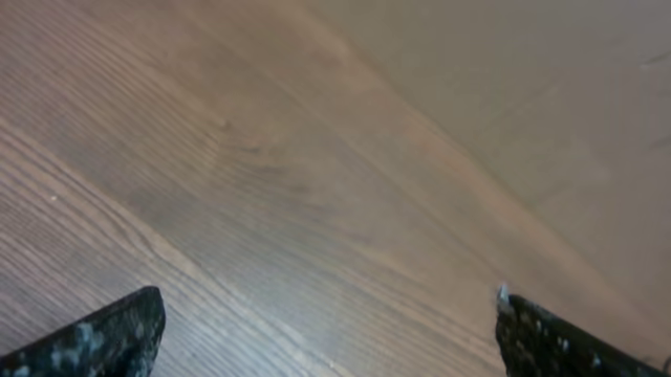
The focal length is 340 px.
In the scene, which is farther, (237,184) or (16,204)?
(237,184)

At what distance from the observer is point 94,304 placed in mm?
213

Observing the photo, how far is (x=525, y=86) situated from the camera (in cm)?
43.7

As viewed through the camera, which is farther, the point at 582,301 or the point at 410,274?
the point at 582,301

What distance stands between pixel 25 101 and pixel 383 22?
1.296 feet

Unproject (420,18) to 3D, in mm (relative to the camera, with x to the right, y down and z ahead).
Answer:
(109, -221, 438)

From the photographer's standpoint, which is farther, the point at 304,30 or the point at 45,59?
the point at 304,30

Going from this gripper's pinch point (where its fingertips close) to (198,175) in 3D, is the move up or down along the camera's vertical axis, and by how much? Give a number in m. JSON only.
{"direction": "up", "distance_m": 0.045}

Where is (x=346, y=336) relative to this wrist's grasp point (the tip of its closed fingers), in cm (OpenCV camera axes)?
(0.9, 9.1, 19.1)

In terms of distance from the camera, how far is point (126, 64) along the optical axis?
303 mm

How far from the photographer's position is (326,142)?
1.252ft

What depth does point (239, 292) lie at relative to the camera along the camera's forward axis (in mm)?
260

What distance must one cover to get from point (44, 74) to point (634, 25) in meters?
0.558

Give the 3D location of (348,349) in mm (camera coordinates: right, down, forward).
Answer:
(10, 133, 282)

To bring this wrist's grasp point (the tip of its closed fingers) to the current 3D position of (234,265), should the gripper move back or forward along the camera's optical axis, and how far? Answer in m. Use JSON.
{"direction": "forward", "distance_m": 0.172}

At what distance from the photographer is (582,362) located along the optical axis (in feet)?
0.214

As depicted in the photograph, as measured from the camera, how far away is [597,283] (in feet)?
1.763

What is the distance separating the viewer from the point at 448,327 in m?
0.345

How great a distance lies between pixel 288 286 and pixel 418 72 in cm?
35.5

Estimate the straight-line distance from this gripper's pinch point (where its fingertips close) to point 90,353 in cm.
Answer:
5.6

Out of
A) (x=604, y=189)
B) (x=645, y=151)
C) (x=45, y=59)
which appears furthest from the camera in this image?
(x=604, y=189)

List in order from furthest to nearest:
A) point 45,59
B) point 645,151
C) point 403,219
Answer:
point 645,151 > point 403,219 > point 45,59

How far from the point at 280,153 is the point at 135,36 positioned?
0.176 meters

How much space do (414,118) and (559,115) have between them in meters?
0.186

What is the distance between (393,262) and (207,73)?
270mm

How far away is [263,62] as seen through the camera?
393 mm

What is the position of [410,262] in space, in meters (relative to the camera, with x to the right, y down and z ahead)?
(0.078, 0.078, 0.361)
